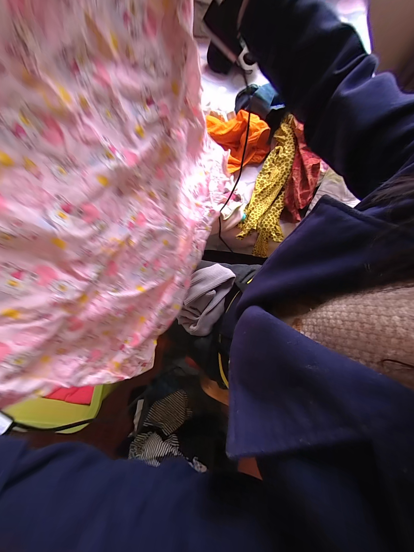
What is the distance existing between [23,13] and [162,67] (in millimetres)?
161

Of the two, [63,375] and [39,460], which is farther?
[63,375]

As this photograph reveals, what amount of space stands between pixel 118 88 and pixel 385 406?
41.6 cm

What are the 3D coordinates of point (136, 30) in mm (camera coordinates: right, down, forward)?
(-92, -319, 255)

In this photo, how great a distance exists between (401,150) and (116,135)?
34.8 cm

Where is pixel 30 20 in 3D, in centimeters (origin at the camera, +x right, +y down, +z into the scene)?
(-16.8, -24.4, 18.6)

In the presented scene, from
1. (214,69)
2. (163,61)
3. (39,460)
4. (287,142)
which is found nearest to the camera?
(39,460)

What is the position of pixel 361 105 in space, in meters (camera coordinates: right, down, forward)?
(0.181, -0.200, 0.230)

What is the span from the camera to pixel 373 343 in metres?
0.141

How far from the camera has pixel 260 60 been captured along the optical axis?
305 millimetres

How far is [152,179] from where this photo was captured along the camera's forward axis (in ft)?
1.169

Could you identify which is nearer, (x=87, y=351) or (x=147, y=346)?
(x=87, y=351)

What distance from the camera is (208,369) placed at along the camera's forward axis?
52.9 cm

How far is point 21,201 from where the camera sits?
22.3 cm

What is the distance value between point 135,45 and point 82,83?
0.319 ft

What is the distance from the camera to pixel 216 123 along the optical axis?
0.656 metres

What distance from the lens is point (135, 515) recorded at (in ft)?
0.554

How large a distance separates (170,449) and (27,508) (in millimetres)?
614

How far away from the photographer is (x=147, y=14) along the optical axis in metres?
0.254

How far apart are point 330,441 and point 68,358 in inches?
14.25

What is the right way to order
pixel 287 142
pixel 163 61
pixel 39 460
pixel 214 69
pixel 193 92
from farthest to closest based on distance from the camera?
pixel 214 69 > pixel 287 142 > pixel 193 92 > pixel 163 61 > pixel 39 460

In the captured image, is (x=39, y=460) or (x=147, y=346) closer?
(x=39, y=460)

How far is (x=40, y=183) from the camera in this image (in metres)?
0.232
